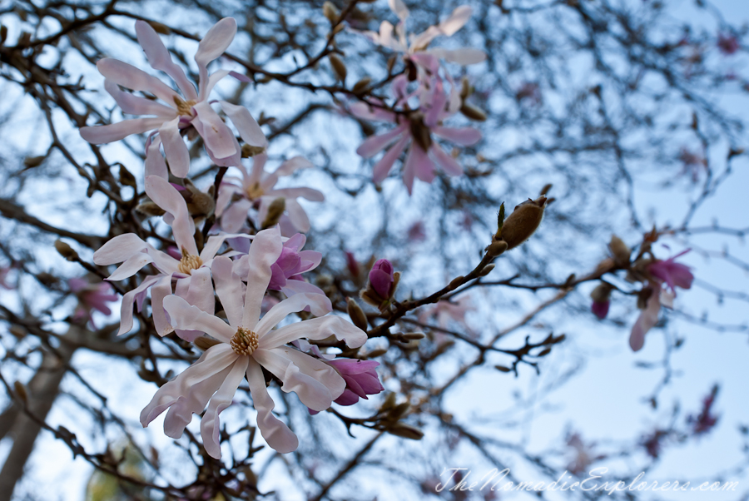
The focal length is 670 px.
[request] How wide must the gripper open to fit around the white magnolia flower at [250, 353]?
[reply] Approx. 7.8 cm
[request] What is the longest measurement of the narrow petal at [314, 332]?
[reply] Approx. 4.2 cm
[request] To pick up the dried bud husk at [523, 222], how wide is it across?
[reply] Approx. 1.3 cm
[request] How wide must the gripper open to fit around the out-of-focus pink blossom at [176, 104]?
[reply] Approx. 8.8 cm
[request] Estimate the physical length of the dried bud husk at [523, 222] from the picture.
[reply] Approx. 2.6 cm
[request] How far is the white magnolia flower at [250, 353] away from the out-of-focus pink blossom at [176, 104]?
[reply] Approx. 13.7 cm
